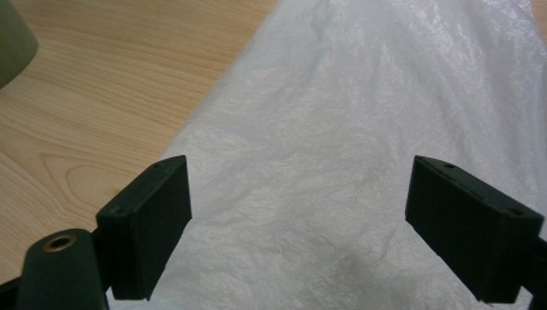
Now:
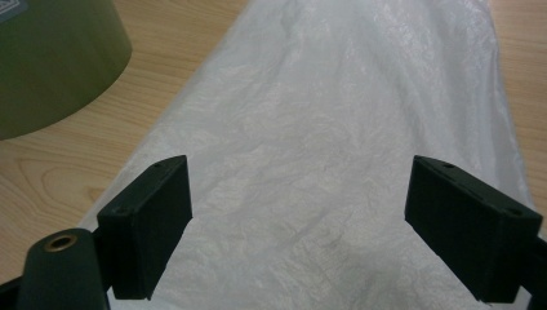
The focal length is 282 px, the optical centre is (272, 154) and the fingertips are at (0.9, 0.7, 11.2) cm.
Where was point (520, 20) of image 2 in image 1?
out of view
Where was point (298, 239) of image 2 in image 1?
[336, 255]
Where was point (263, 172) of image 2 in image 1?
[298, 181]
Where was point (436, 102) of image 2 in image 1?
[482, 117]
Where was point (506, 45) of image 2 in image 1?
out of view
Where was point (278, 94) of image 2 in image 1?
[311, 100]
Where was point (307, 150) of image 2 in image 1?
[344, 161]
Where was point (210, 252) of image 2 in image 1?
[243, 264]
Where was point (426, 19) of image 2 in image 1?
[466, 28]
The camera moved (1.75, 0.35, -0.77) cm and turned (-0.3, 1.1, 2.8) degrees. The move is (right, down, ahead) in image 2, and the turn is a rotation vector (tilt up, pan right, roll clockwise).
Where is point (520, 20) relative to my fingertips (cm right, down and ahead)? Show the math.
In image 1: out of view, so can't triangulate
Estimated depth ≈ 22.3 cm
Right of the camera ≈ 19.8 cm
Down from the camera ≈ -10.7 cm
Offset = (right, down, depth) - fingertips = (19.8, -10.7, 22.3) - (0.9, 0.7, 11.2) = (18.9, -11.4, 11.1) cm
Between the fingers? no
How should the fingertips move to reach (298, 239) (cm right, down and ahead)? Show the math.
In image 1: (336, 255)
Lens distortion: small
Without the rotation = (336, 255) rotated by (0.3, -1.1, -2.8) degrees = (335, 250)
Disparity in x = 335 - 298 = 37 px
Pixels from centre = 335 - 272 = 63 px
Depth = (focal length * move right - pixels from centre * move ahead) / disparity = (282 * 1.75 - 63 * (-0.77)) / 37 = (493.5 - (-48.51)) / 37 = 542.01 / 37 = 14.6 cm
Right of the camera = (x - centre x) * depth / focal length = (298 - 272) * 14.6 / 282 = 1.3 cm
Down from the camera = (y - centre y) * depth / focal length = (239 - 154) * 14.6 / 282 = 4.4 cm
Offset = (right, down, depth) - fingertips = (1.3, 4.4, 14.6) - (0.9, 0.7, 11.2) = (0.4, 3.7, 3.4) cm
Between the fingers? no
